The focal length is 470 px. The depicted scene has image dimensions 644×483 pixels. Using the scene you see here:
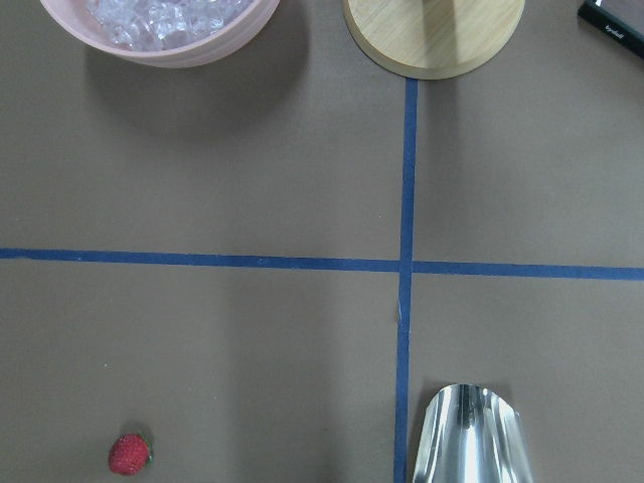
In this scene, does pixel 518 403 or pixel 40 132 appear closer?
pixel 518 403

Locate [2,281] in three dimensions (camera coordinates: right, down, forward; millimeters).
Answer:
(-292, 38, 423)

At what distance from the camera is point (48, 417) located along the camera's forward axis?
1.358 ft

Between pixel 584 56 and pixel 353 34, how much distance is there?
0.19 meters

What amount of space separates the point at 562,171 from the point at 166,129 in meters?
0.34

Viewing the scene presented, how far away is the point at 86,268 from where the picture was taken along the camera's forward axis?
0.41 m

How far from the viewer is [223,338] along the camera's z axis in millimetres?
401

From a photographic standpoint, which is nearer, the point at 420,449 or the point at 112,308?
the point at 420,449

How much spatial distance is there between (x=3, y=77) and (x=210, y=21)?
222mm

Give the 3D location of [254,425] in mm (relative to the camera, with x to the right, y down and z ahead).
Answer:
(-59, 158, 396)

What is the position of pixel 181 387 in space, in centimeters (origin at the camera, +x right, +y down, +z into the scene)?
(-12.3, 12.8, 40.3)

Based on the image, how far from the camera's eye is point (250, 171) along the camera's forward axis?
1.325 ft

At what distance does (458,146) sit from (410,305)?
0.14 meters

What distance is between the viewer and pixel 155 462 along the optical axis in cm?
40.3

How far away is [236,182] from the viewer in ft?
1.33

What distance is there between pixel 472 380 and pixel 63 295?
1.188ft

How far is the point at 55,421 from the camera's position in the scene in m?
0.41

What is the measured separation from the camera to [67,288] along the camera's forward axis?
416 mm

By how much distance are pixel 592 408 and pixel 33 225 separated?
50.2 centimetres

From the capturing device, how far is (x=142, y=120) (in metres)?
0.41
